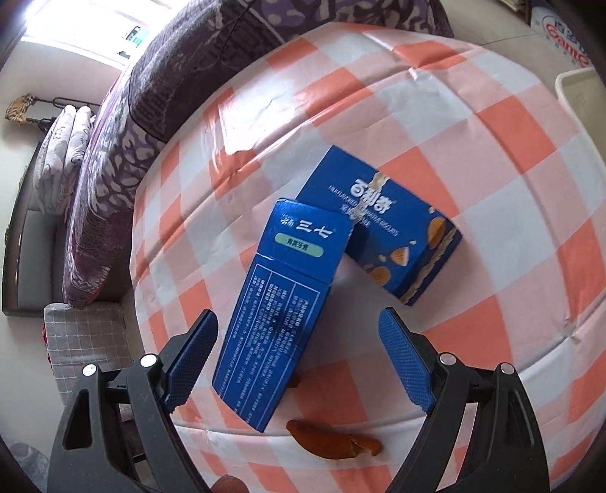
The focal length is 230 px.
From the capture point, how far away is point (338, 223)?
12.5 cm

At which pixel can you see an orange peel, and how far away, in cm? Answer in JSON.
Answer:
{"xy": [333, 438], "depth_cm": 13.6}

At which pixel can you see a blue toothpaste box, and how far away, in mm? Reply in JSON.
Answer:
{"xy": [280, 303], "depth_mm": 130}

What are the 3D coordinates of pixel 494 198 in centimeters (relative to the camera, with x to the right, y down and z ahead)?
(12.6, -3.4, 10.8)

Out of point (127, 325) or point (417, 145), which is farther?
point (127, 325)

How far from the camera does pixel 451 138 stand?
12.2 cm

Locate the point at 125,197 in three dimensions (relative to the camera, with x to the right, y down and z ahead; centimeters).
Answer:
(-38.7, -12.1, 40.6)

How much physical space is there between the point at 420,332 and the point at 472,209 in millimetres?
85

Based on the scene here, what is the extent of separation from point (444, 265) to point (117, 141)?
1.683 feet

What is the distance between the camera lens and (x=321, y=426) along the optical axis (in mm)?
153

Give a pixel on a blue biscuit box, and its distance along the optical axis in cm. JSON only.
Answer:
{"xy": [383, 224], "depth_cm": 12.9}

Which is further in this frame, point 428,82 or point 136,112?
point 136,112

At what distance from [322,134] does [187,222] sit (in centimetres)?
16.9

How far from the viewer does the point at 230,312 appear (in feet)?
0.67

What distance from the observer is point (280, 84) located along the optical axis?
7.80 inches

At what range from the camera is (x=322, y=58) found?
17.9 centimetres

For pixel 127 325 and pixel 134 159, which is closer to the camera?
pixel 134 159

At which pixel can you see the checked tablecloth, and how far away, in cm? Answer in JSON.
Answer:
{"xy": [455, 159], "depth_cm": 12.2}

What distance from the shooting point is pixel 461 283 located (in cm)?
11.7

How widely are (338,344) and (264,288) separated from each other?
68mm

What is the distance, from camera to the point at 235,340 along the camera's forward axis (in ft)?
0.46
